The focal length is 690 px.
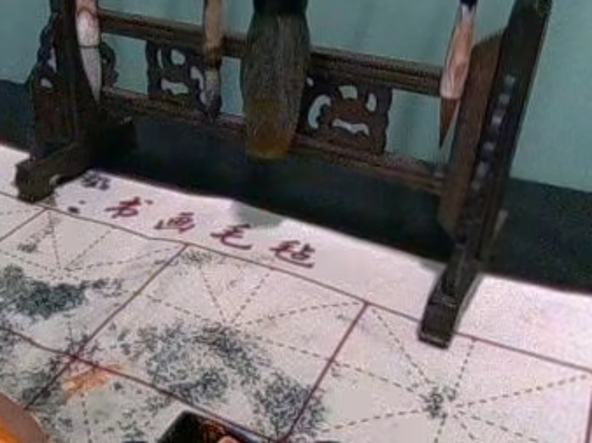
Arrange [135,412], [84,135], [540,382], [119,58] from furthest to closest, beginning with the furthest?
[119,58], [84,135], [540,382], [135,412]

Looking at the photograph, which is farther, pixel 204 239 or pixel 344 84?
pixel 204 239

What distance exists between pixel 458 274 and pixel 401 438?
0.08 meters

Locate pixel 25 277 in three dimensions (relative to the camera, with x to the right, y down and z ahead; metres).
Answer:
(-0.139, 0.029, 0.340)

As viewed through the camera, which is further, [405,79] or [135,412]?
[405,79]

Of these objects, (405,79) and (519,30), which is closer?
(519,30)

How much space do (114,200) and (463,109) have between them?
0.21 metres

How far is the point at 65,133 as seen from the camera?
16.31 inches

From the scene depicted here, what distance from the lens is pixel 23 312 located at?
1.035 feet

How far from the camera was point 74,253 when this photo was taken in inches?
14.19

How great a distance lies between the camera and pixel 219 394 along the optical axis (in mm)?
279

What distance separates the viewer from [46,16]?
53.2 cm

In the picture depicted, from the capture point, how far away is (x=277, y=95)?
323mm

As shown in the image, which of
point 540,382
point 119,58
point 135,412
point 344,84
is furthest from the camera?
point 119,58

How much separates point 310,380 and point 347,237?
0.12 m

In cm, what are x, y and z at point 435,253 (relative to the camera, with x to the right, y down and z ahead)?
(7.2, 1.7, 37.6)

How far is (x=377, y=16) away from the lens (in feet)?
1.46

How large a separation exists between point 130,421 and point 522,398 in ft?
0.52

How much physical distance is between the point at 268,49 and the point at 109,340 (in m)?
0.15

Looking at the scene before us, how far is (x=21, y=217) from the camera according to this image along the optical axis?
38.9 centimetres

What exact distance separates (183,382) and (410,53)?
26.5 cm

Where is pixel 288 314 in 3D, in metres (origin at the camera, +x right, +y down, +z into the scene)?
(-0.004, 0.043, 0.323)

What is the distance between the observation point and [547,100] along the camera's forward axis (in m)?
0.43
